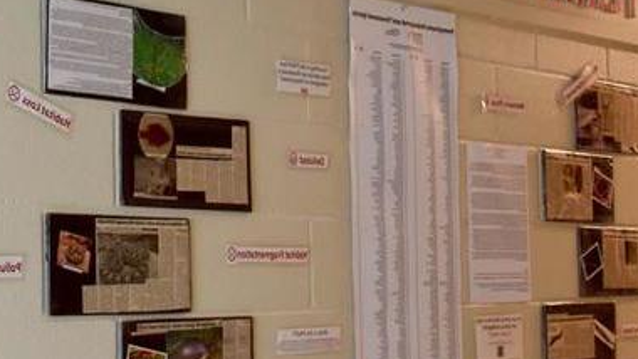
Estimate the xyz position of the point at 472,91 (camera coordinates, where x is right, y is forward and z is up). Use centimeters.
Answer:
(40, 347, 23)

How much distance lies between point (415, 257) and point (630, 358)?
103 cm

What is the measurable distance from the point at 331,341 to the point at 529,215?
861 millimetres

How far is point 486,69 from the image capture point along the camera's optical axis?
11.5 feet

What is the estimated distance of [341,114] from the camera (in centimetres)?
310

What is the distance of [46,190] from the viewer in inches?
96.5

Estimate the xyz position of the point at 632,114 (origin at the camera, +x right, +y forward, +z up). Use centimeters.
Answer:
(95, 402, 20)

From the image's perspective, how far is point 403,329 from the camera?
3.21 metres

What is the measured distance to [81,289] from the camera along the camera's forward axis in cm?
248

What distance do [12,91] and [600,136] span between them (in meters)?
2.03

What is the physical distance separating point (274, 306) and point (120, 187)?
0.51 meters

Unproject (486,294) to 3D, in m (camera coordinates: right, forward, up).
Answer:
(0.44, 3.45, -0.30)

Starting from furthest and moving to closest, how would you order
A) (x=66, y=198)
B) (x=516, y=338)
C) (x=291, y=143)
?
(x=516, y=338), (x=291, y=143), (x=66, y=198)

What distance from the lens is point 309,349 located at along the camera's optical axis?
296 cm

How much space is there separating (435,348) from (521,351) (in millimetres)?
361

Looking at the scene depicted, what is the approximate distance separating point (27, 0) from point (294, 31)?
0.74 metres

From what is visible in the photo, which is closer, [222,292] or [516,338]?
[222,292]

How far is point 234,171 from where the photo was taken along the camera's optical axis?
2801 mm

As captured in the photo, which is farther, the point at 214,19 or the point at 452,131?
the point at 452,131

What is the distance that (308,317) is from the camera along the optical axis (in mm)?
2965

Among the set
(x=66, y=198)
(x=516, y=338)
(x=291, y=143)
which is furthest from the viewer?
(x=516, y=338)

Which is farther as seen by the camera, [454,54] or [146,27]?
[454,54]

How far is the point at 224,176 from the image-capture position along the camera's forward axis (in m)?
2.78
